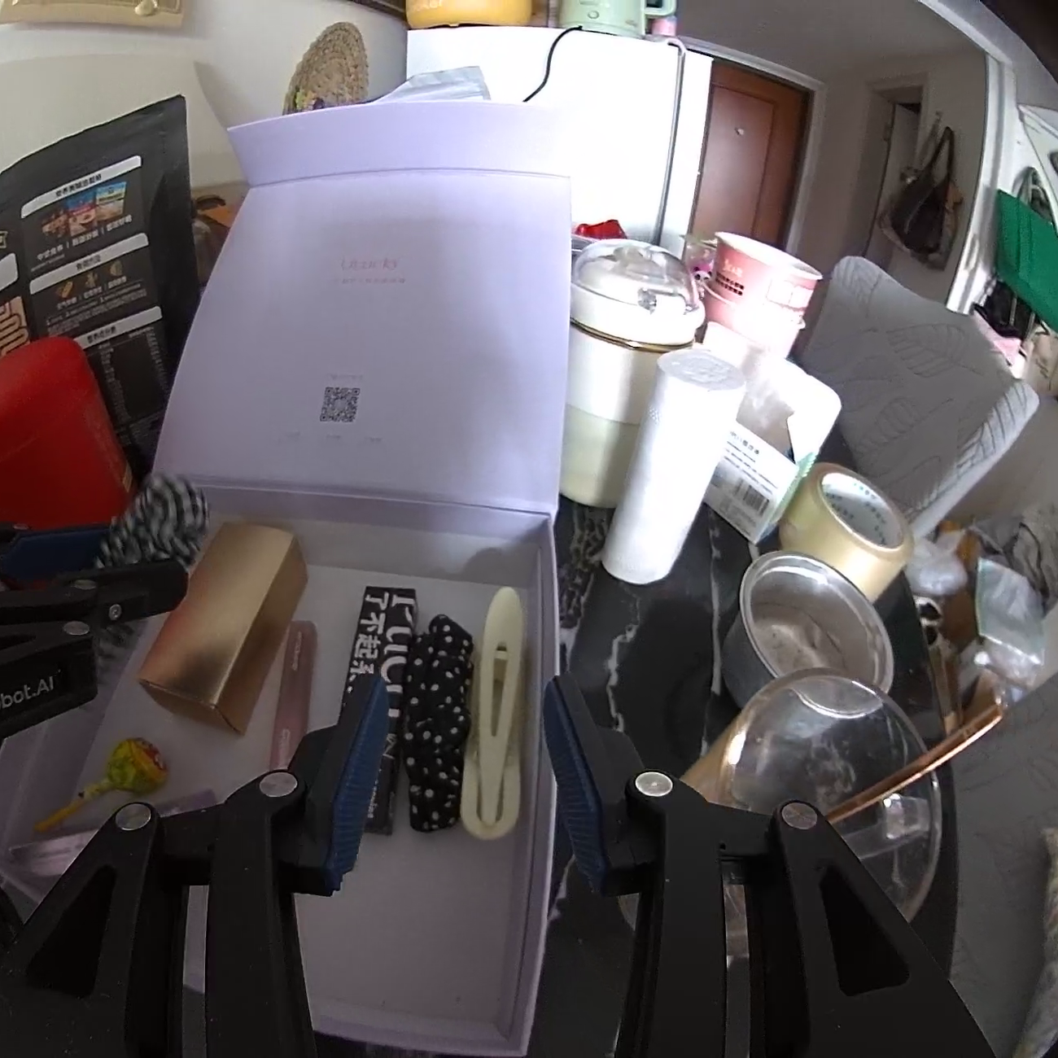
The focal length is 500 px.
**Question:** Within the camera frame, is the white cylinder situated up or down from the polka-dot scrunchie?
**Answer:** up

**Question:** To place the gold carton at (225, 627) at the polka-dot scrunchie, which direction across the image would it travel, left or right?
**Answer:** right

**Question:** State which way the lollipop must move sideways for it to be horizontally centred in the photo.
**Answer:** right

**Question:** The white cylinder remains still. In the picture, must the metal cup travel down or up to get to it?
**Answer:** up

